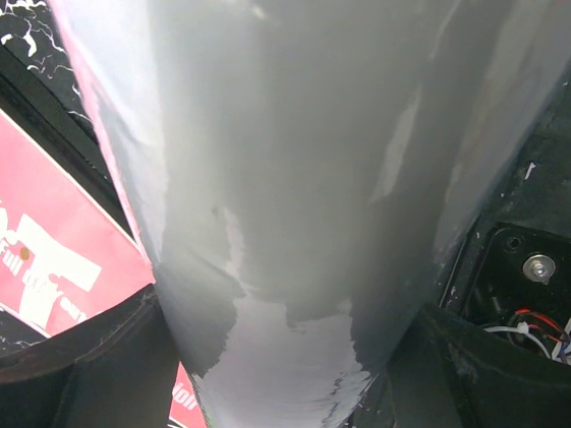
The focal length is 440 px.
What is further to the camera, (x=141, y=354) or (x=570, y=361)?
(x=570, y=361)

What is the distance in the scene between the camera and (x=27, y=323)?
0.40m

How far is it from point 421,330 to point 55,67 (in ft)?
1.09

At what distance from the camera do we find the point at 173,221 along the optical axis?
2.57 inches

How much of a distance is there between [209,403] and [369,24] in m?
0.11

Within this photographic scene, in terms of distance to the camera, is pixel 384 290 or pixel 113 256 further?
pixel 113 256

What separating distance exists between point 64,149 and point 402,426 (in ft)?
1.06

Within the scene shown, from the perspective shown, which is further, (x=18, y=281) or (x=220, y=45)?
(x=18, y=281)

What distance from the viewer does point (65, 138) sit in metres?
0.34

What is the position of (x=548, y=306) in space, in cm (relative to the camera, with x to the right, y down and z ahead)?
(18.5, 6.5, 30.5)

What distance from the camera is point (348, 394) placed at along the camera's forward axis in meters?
0.11

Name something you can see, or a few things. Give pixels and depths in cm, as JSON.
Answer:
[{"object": "tube", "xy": [291, 183], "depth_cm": 5.5}]

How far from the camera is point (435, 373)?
88 millimetres

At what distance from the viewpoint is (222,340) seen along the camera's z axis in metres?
0.09

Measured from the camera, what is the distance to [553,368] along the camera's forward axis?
0.07 meters

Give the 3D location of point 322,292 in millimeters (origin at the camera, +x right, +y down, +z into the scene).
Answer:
(6, 12, 69)

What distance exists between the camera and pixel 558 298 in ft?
0.99

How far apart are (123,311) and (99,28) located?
0.07 metres
